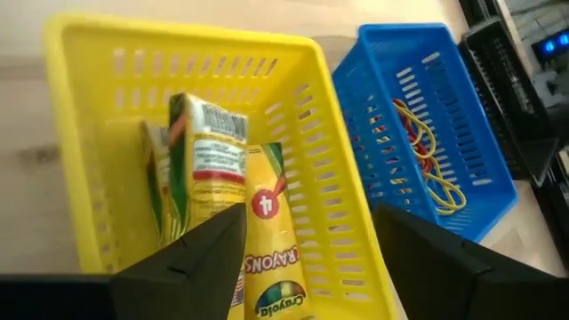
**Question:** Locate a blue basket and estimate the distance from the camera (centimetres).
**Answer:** (x=418, y=80), 25.2 centimetres

